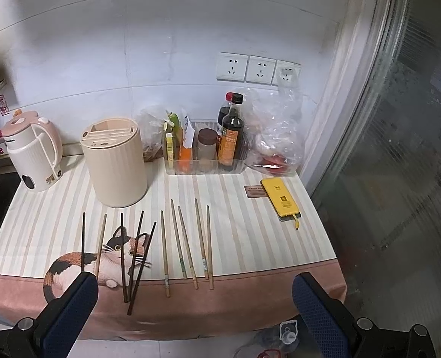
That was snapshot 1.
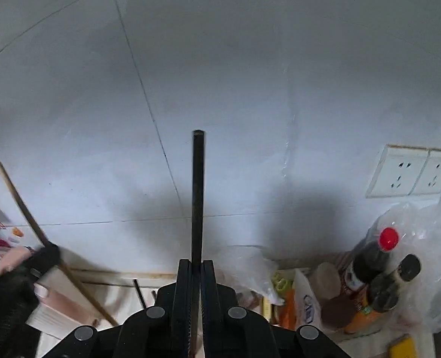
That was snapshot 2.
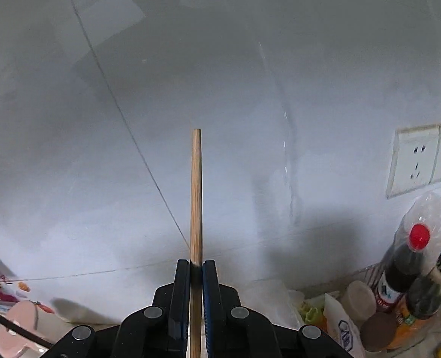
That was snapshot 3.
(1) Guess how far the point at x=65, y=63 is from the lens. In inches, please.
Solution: 6.1 inches.
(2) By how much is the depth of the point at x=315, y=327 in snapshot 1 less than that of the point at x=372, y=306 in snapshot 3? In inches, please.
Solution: 8.0 inches.
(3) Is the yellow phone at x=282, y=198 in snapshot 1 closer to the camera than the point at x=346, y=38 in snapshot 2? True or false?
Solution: False.
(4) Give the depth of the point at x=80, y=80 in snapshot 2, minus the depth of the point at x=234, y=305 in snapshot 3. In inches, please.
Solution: 4.1 inches.
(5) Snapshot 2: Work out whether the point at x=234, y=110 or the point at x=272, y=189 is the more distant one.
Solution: The point at x=272, y=189.
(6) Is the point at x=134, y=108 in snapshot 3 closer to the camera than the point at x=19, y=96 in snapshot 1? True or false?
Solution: True.
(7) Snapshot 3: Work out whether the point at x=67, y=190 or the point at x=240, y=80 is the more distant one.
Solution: The point at x=67, y=190.
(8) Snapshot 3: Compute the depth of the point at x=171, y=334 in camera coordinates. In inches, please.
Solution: 2.6 inches.
